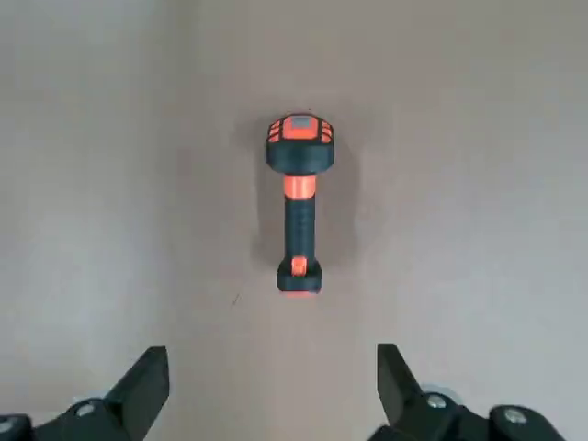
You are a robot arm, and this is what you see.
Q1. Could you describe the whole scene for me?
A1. A black and orange handheld device with a wide head and a narrower handle sits alone on a plain, pale surface. Two dark gripper fingers reach in from the bottom left and bottom right corners. Soft shadows fall around the device.

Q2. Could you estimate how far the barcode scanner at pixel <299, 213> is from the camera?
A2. 0.352 metres

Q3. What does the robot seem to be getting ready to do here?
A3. Probably picking up the handheld device.

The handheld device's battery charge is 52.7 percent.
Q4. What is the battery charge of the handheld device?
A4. The handheld device's battery charge is 52.7 percent.

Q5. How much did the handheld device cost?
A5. Can't tell from the photo.

